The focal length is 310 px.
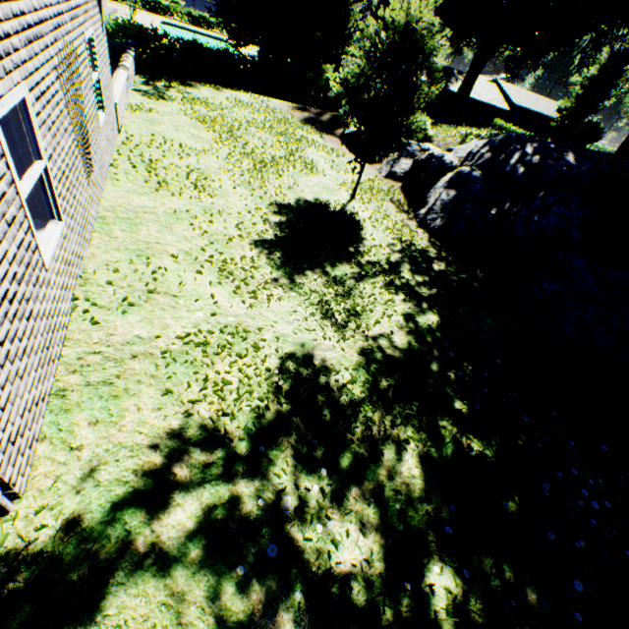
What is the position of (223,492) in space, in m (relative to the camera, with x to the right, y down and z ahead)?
(-0.91, 1.79, 3.16)

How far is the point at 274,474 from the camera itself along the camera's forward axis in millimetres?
3504

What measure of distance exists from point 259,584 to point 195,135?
12597 millimetres

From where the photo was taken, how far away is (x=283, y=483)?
11.2 ft

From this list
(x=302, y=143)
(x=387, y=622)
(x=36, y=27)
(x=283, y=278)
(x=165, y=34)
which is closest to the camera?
(x=387, y=622)

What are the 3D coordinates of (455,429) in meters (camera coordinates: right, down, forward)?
(2.15, 1.76, 4.79)

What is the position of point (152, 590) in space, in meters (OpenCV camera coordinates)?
(-1.24, 2.11, 2.40)

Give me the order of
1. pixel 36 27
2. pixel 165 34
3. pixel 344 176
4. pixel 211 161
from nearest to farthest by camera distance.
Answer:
pixel 36 27, pixel 211 161, pixel 344 176, pixel 165 34

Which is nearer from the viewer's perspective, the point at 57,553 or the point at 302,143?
the point at 57,553

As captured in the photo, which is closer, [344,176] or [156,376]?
[156,376]

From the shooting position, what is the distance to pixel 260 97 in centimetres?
1975

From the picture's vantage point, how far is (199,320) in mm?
4641

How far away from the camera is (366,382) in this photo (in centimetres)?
498

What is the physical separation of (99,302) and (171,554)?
11.3ft

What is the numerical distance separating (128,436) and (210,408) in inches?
33.7

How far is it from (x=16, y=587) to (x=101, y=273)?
3.91 metres

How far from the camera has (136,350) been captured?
156 inches

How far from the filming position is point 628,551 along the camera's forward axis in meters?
4.06

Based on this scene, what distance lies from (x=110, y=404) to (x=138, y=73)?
1814 centimetres

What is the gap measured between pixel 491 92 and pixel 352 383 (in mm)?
60537

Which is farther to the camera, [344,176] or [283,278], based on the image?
[344,176]

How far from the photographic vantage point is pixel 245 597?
2600 mm

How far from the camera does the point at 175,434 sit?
11.1 feet
